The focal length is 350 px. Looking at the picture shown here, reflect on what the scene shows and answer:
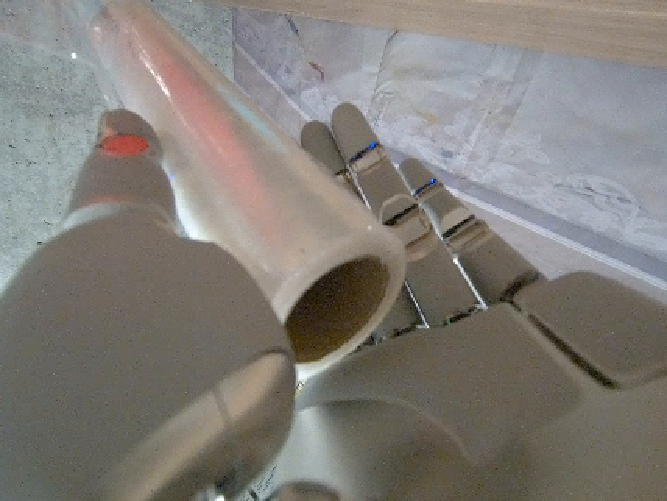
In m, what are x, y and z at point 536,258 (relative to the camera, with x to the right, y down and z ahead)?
(0.289, 0.010, 0.471)

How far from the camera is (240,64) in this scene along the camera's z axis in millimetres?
888

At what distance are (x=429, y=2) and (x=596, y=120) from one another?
0.816 feet

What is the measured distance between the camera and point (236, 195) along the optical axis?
0.089 meters

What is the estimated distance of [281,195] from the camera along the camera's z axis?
0.086 m

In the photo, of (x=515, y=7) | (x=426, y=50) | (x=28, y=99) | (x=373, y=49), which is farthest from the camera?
(x=28, y=99)

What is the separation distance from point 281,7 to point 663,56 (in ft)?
2.047

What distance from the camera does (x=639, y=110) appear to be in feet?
1.262

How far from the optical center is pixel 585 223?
1.407ft

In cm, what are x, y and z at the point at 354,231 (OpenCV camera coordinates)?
(0.5, -0.4, 7.7)

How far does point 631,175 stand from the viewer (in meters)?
0.394

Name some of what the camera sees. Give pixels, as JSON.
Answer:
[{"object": "open cardboard tube", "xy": [334, 305]}]

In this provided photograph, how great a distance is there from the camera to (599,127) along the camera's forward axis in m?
0.412

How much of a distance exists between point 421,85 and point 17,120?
82.6cm

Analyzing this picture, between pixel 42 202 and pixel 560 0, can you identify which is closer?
pixel 560 0

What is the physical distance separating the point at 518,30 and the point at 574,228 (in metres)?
0.239

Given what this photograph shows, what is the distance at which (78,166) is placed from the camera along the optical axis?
2.878 feet

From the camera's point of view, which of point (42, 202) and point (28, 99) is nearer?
point (28, 99)
